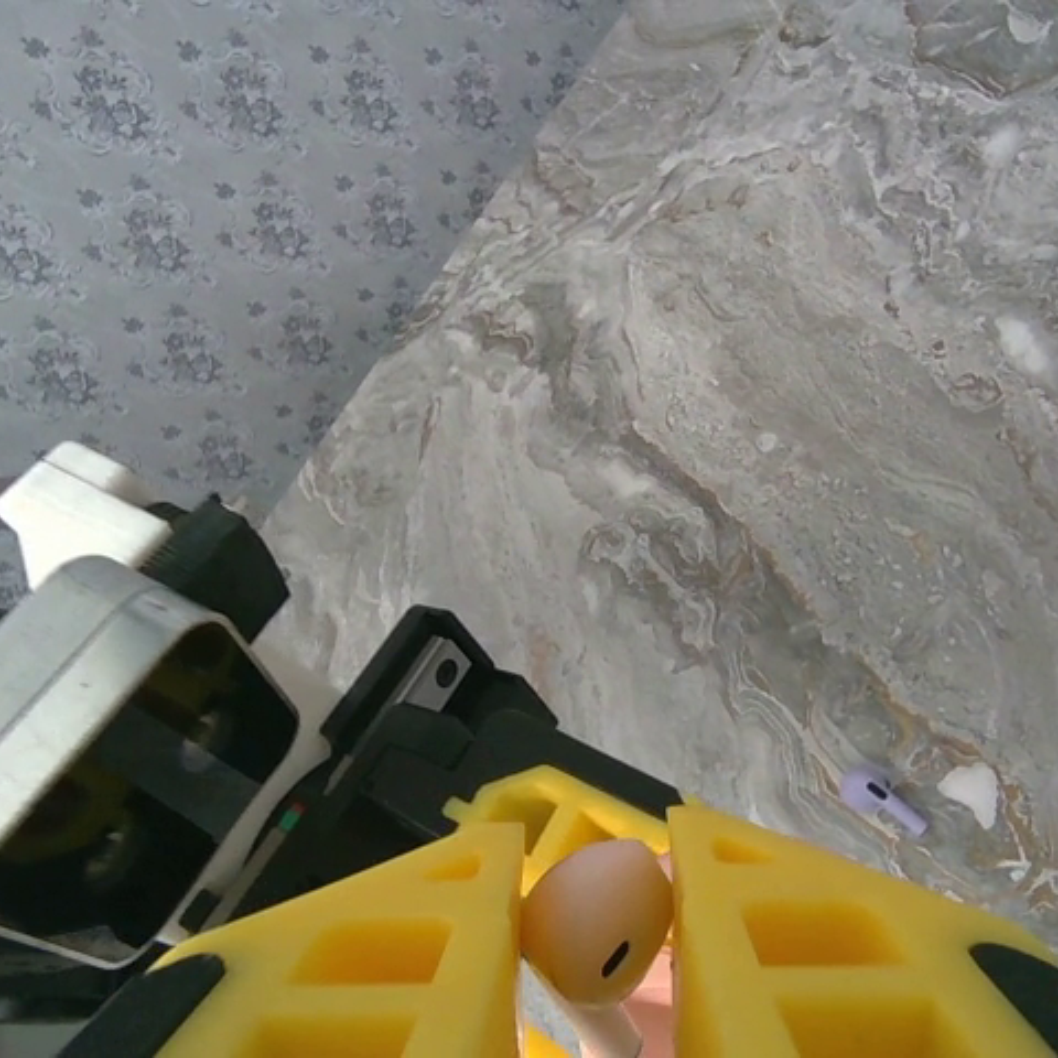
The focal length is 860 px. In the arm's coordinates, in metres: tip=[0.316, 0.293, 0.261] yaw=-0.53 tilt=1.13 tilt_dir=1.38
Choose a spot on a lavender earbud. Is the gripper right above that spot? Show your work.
Lavender earbud: at (880, 799)
Where the gripper would land: (595, 855)
Offset right in the picture ≈ -0.037 m (as if seen from straight overhead; perspective puts the point's pixel right of the landing spot)
Offset up in the picture ≈ 0.061 m
Picture right, in the arm's axes = (cos(yaw), sin(yaw)) = (cos(-0.53), sin(-0.53)) = (0.863, -0.506)
Picture up, in the arm's axes = (-sin(yaw), cos(yaw)) = (0.506, 0.863)
Move = offset right · picture right + offset up · picture up = -0.037 · (0.863, -0.506) + 0.061 · (0.506, 0.863) = (-0.001, 0.071) m
New position = tip + move = (0.316, 0.293) + (-0.001, 0.071) = (0.315, 0.364) m
Distance to move = √((-0.001)² + 0.071²) = 0.071 m
Lined up (within 0.02 m)? 0.071 ≥ 0.02, so no
